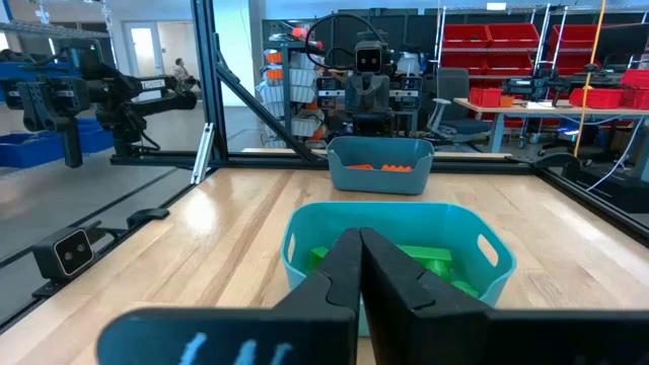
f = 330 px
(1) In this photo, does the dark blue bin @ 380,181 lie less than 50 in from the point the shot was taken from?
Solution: yes
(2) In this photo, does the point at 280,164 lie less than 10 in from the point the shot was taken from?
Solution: no
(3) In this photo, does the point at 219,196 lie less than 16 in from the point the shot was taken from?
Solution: no
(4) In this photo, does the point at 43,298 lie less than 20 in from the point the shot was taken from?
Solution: yes
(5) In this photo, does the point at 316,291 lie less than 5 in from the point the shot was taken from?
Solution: yes
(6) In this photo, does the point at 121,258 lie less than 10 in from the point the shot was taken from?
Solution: no
